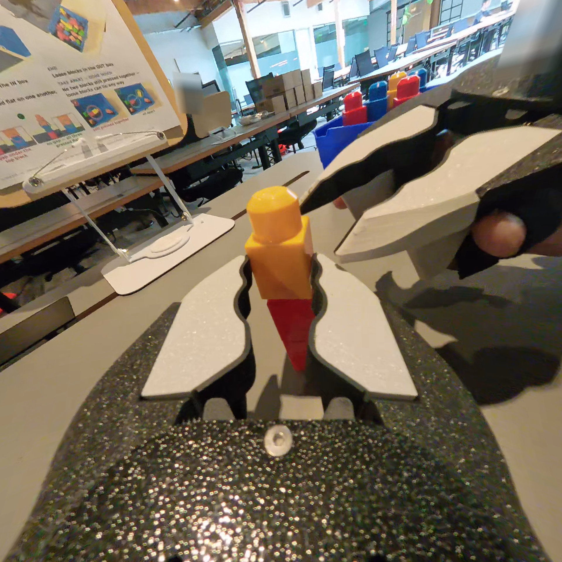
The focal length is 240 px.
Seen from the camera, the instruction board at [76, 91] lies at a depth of 341 mm.
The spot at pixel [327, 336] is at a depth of 80 mm.
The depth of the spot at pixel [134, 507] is 41 mm.
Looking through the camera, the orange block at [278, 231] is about 115 mm away.
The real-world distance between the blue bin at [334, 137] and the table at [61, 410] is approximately 474 mm.
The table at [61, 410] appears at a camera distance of 219 mm.
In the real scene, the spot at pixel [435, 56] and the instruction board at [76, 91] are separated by 5718 mm, point to point.
